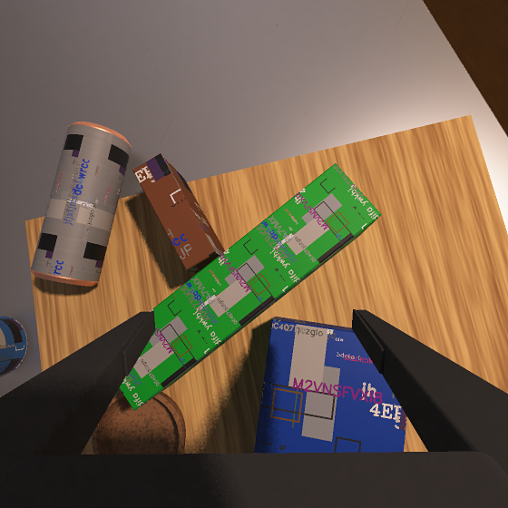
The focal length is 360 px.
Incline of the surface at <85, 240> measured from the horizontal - 52 deg
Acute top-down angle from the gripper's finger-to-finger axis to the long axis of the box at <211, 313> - 38 deg
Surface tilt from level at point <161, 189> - 0 deg
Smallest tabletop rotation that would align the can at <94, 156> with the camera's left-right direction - 79 deg
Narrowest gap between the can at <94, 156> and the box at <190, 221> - 29 millimeters
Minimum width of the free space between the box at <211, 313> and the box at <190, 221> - 7 millimeters
